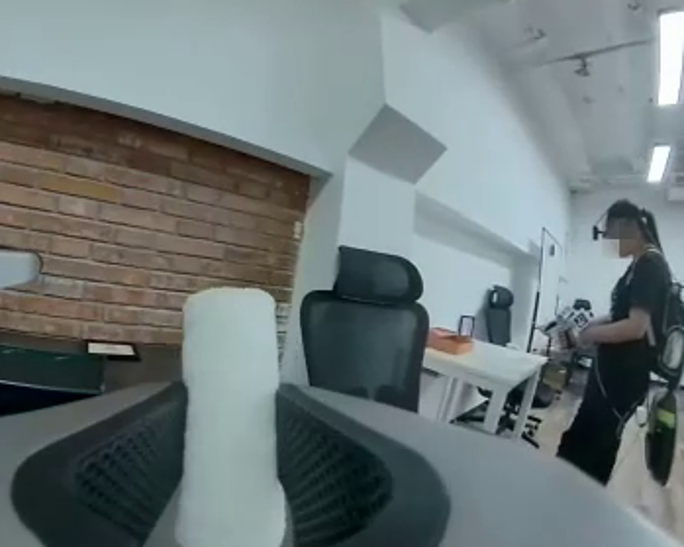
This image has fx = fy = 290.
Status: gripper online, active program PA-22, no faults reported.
Give me the depth of the point at pixel (234, 391). (Unit: inches)

4.0

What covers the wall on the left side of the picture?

Bricks

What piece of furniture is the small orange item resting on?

A white table

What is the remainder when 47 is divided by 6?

The remainder is 5.

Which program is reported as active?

PA-22

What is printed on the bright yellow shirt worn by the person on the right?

The shirt is black, not yellow.

